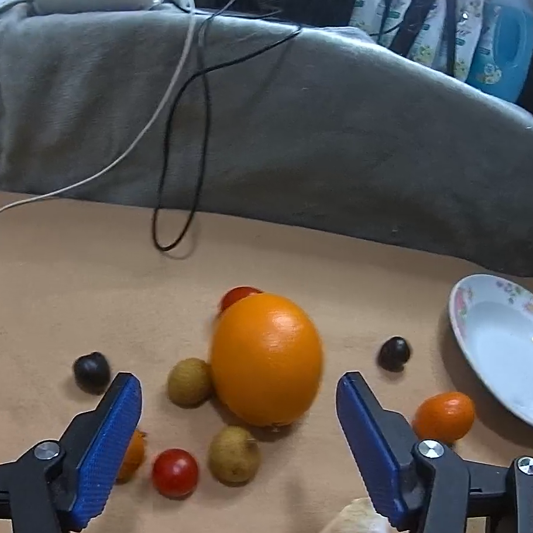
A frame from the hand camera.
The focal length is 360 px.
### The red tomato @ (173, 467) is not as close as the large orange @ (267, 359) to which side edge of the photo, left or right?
Right

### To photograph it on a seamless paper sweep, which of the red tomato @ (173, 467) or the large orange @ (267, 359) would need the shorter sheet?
The red tomato

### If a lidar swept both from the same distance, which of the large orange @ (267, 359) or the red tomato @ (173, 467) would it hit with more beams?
The large orange

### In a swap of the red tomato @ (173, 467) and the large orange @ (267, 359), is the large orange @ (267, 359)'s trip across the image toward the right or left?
Left

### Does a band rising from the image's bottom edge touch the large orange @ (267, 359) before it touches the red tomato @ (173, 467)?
No

